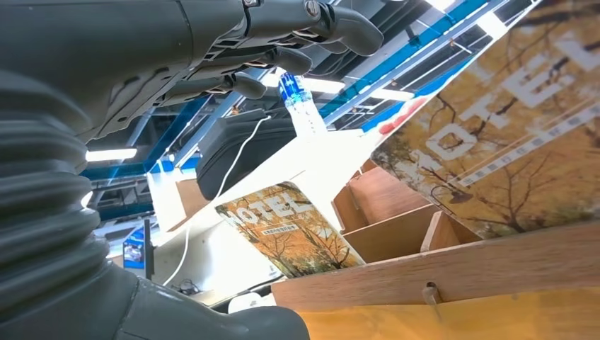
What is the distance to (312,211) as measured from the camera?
0.104 meters

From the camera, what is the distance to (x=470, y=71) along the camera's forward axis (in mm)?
54

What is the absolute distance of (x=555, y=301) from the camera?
70 millimetres

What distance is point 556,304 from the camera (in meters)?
0.070

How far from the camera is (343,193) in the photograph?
0.729 feet

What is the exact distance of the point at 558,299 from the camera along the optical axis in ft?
0.228
